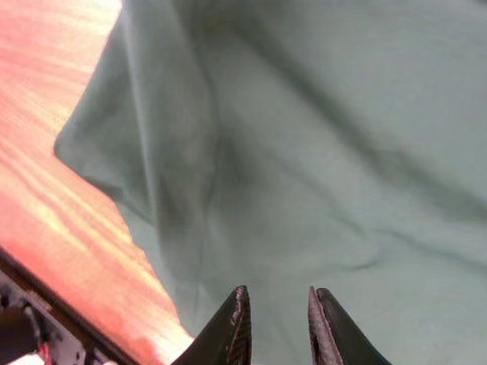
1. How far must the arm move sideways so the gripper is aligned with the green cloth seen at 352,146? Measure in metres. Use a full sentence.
Measured sideways from the fingers, the position of the green cloth seen at 352,146 is 0.045 metres to the right.
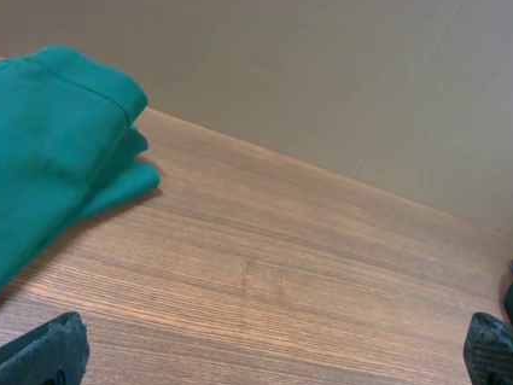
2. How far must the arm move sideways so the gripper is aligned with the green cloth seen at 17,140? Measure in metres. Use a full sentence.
Measured sideways from the fingers, the position of the green cloth seen at 17,140 is 0.202 metres to the left.
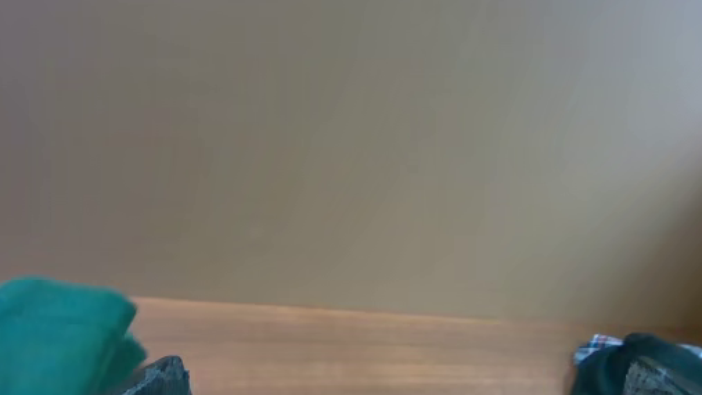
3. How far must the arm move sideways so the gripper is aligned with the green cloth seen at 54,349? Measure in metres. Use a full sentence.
Measured sideways from the fingers, the position of the green cloth seen at 54,349 is 0.285 metres to the left.
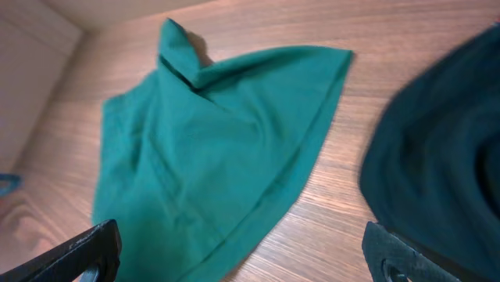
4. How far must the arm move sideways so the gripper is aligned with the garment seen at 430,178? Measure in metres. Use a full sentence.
Measured sideways from the fingers, the position of the garment seen at 430,178 is 0.155 metres to the right.
